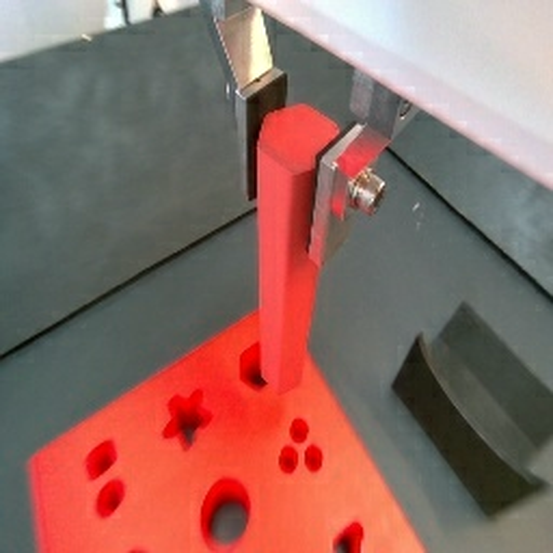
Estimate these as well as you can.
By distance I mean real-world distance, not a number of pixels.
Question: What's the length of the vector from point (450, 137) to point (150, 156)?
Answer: 17.5 in

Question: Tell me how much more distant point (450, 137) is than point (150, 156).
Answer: 4.4 in

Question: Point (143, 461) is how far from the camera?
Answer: 10.4 in

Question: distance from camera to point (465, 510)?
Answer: 11.8 in

